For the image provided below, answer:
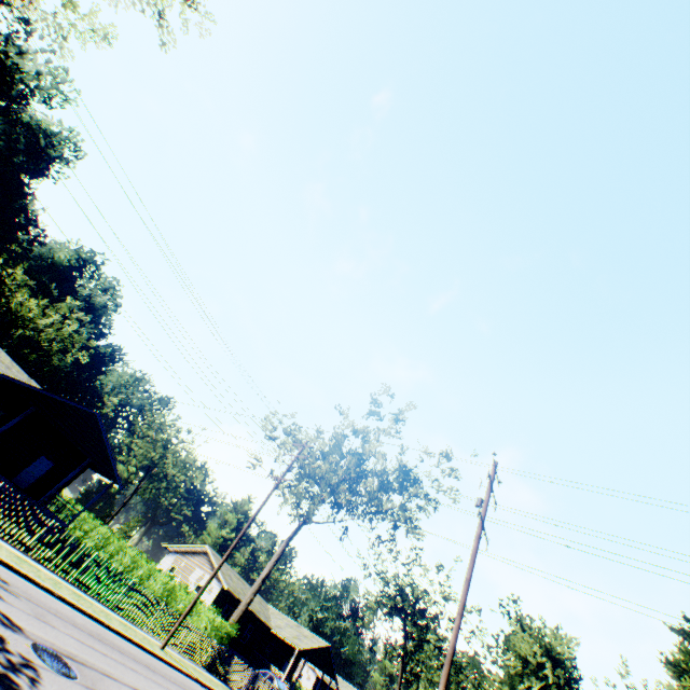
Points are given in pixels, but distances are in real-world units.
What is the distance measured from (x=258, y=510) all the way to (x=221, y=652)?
356 inches

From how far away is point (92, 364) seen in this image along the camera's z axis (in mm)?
68000

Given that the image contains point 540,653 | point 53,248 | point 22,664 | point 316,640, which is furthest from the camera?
point 53,248

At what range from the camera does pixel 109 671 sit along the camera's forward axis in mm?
8469

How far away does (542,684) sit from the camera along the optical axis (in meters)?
9.84

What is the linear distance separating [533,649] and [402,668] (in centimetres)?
4849

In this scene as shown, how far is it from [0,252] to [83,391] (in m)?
27.9

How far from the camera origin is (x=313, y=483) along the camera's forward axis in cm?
3362

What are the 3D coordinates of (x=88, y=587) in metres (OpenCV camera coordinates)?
(-11.07, 10.47, 14.92)

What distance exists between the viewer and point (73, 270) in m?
70.8

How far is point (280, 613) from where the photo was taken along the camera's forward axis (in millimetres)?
44688

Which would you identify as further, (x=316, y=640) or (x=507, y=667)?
(x=316, y=640)

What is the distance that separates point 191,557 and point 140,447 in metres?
40.2

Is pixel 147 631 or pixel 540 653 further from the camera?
pixel 147 631

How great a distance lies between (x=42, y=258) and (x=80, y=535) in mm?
62260

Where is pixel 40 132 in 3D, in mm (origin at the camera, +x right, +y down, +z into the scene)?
(-44306, -30975, 50188)

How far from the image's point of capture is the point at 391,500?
30.0 metres

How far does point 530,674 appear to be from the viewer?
9883 mm

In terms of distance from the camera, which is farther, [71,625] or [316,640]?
[316,640]

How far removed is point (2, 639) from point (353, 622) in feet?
310

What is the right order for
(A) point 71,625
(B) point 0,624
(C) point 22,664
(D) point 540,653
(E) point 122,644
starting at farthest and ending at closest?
(E) point 122,644 > (D) point 540,653 > (A) point 71,625 > (B) point 0,624 > (C) point 22,664

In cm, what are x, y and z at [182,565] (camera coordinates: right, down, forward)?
(-1817, 2468, 3862)

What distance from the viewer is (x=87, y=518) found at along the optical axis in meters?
32.7
